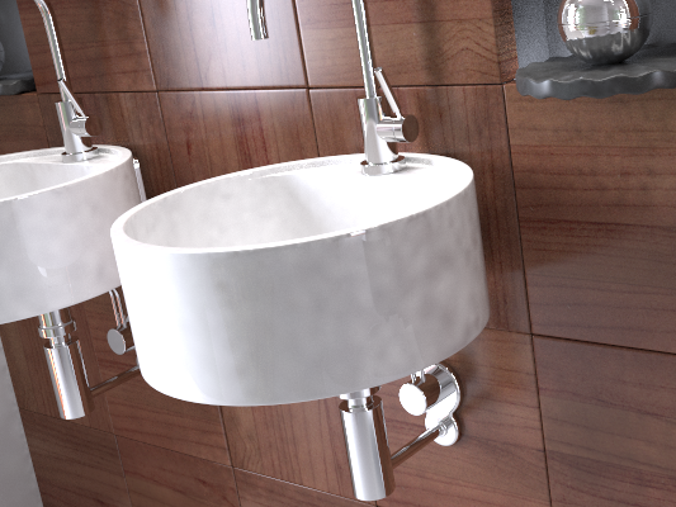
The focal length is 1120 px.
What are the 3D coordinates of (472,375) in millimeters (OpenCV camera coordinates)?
(179, 163, 1487)

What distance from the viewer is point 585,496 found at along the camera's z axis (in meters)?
1.42

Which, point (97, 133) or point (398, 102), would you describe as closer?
point (398, 102)

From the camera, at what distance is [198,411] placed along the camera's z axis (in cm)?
192

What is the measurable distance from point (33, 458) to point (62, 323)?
0.65 metres

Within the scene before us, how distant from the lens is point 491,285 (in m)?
1.42

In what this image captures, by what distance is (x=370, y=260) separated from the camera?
3.68 feet

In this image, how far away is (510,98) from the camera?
1.31 m

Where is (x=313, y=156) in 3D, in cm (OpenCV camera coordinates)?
(-3, -13, 156)

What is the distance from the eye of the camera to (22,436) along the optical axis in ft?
7.69

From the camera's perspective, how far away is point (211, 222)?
4.80 ft

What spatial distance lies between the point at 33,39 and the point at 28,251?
0.50 m

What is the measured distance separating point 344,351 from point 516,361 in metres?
0.37

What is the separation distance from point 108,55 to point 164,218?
49cm

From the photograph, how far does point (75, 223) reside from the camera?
62.8 inches

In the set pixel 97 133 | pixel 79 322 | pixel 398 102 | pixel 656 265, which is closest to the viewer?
pixel 656 265

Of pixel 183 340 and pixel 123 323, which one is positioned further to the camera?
pixel 123 323

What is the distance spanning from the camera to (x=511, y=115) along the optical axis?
1316mm

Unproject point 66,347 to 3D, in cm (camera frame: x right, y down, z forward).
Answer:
(-42, 15, 181)

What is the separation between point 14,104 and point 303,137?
69cm

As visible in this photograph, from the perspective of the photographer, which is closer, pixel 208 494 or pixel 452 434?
pixel 452 434

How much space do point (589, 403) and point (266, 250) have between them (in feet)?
1.64

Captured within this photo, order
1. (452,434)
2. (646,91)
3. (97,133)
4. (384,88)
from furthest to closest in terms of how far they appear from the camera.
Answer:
(97,133), (452,434), (384,88), (646,91)
